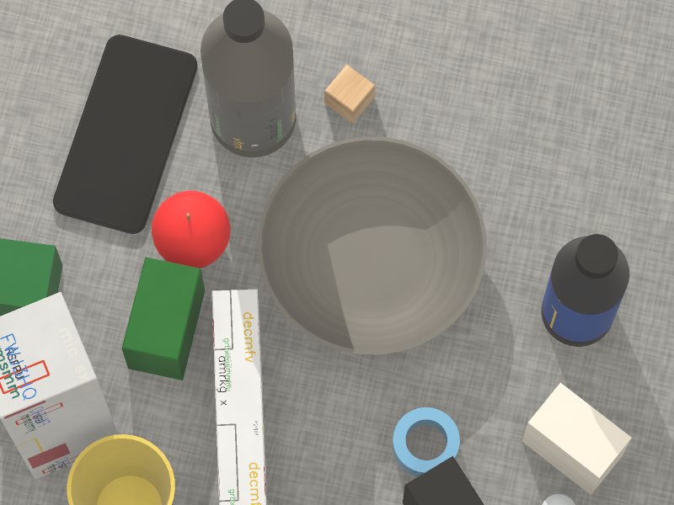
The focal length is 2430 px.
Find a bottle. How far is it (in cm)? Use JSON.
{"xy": [585, 290], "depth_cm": 178.2}
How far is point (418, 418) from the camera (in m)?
1.859
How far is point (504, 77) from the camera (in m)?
1.962
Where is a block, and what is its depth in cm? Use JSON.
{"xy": [163, 318], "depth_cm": 183.7}
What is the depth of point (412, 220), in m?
1.922
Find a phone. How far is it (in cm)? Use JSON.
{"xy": [125, 134], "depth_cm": 193.9}
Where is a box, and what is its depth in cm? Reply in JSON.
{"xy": [49, 387], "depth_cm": 167.6}
